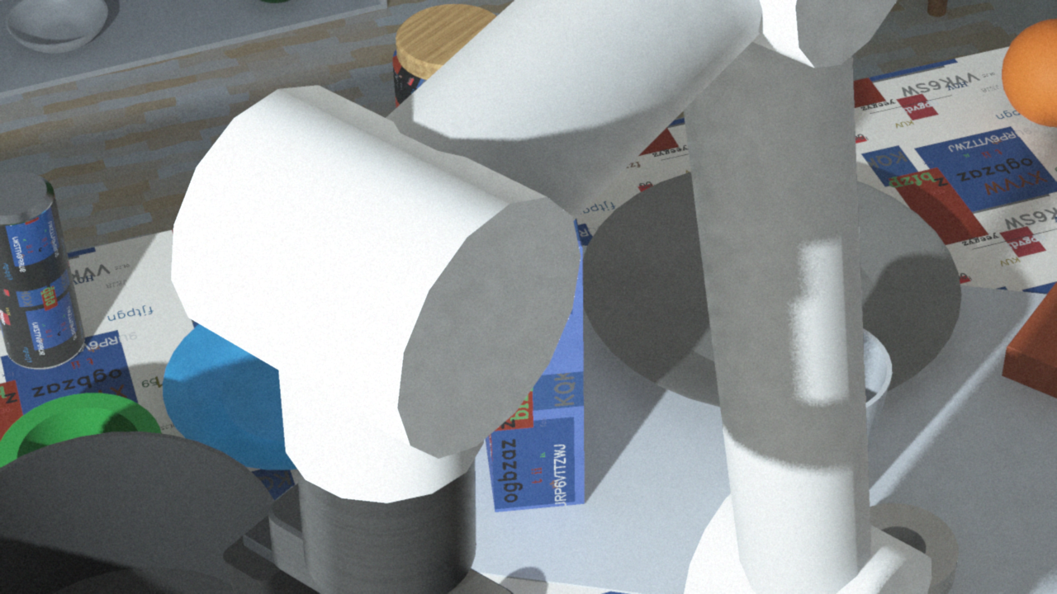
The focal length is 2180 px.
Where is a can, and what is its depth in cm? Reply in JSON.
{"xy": [35, 276], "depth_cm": 141.5}
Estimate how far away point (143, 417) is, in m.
1.366
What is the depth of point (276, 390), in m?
1.443
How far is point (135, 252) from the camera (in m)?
1.561
